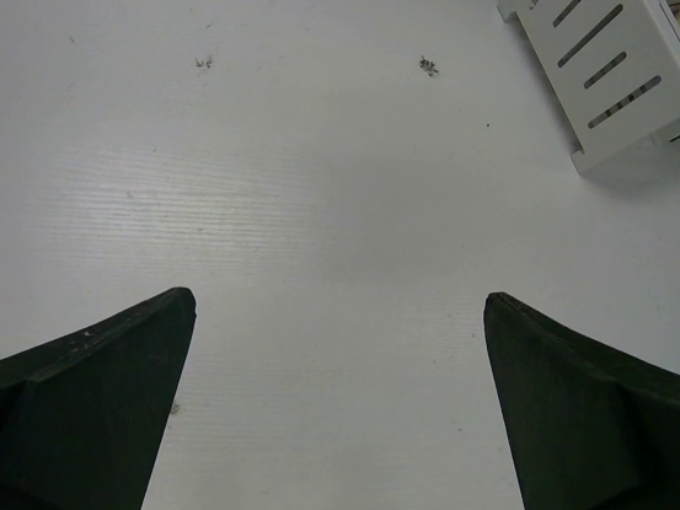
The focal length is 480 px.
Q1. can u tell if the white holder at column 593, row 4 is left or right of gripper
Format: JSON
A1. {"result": "right"}

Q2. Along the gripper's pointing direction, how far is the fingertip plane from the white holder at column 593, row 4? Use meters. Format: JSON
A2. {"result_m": 0.306}

